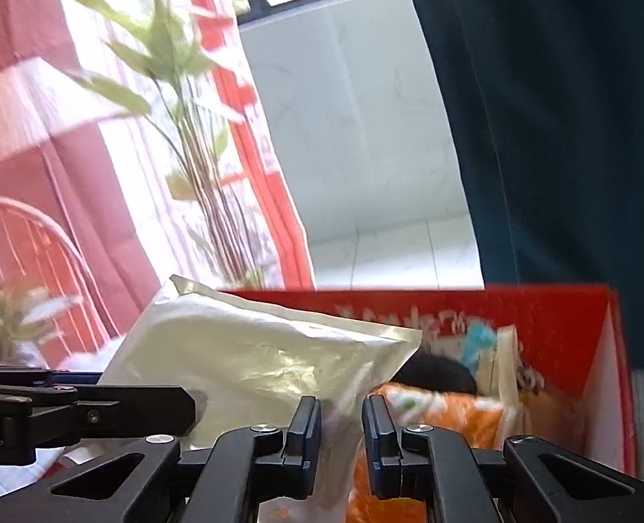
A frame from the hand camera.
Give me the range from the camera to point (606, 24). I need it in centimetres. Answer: Approx. 24.2 cm.
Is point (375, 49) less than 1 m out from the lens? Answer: No.
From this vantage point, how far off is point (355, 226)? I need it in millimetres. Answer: Approx. 2117 mm.
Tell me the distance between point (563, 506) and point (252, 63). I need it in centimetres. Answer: Approx. 203.1 cm.
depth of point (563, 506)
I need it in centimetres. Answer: Approx. 5.8 cm.
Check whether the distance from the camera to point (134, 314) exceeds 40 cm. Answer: Yes.
